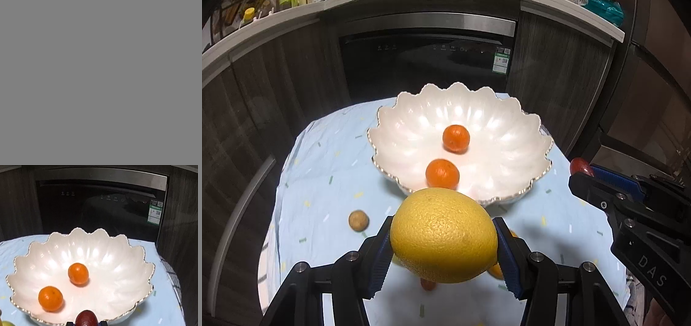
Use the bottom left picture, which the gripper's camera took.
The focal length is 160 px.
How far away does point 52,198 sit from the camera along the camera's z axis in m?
0.693

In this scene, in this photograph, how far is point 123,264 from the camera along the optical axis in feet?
1.164

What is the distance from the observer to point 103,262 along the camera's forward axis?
38.1 centimetres

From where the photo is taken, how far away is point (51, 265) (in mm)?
365

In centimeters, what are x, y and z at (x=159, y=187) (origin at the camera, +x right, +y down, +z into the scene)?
(18.9, -19.1, 45.6)

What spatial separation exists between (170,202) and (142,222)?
125 millimetres

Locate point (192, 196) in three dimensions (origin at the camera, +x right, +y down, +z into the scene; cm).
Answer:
(28.4, -16.7, 41.0)

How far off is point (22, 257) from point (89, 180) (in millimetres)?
391

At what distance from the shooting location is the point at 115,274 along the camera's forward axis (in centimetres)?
35.2

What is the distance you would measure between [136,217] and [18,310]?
466 mm

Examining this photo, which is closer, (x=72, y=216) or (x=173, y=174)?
(x=173, y=174)

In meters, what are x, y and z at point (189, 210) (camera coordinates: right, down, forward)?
(0.282, -0.126, 0.437)

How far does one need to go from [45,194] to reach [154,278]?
60.8 centimetres

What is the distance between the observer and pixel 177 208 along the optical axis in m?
0.455

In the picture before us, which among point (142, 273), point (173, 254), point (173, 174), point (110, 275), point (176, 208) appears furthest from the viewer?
point (173, 254)

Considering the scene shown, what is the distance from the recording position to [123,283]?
0.322 metres

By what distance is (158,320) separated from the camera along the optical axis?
0.249 m

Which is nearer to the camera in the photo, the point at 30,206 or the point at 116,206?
the point at 116,206

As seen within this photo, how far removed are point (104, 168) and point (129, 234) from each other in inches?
10.36

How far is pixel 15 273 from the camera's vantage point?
28.0 centimetres

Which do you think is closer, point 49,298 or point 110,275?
point 49,298

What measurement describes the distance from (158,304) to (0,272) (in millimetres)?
395

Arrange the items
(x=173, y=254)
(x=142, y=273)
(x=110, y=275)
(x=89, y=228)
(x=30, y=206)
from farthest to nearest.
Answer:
(x=30, y=206), (x=89, y=228), (x=173, y=254), (x=110, y=275), (x=142, y=273)
